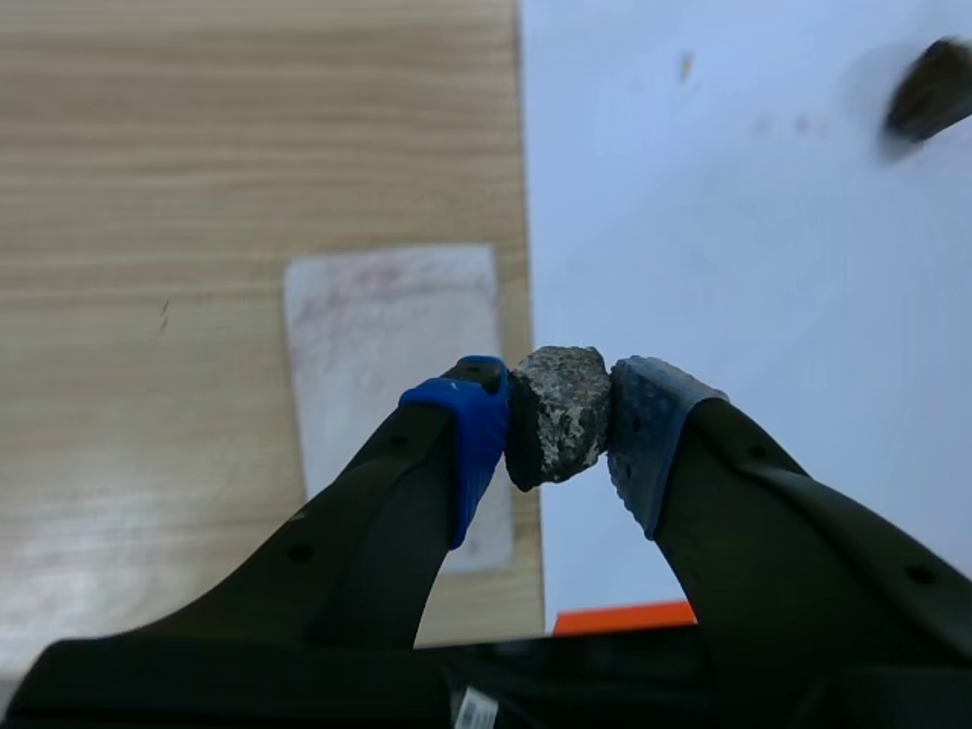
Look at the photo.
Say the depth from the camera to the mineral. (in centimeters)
13.3 cm
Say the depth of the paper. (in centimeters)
19.0 cm
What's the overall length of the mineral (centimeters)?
3.3 cm
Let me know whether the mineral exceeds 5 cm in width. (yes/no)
No
